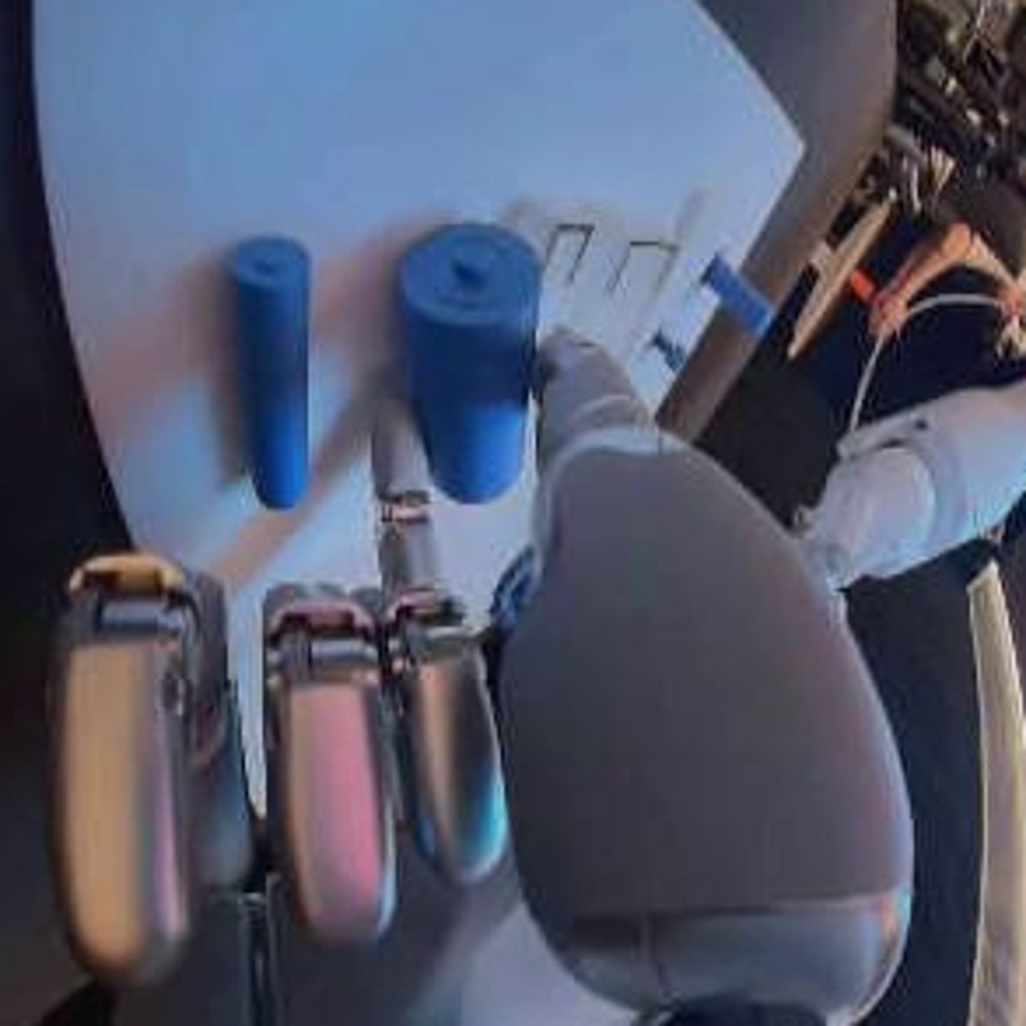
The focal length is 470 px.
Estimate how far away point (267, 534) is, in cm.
12.9
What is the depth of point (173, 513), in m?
0.098
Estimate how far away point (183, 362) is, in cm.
7.9
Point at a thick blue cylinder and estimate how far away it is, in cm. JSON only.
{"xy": [271, 274], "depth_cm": 7.1}
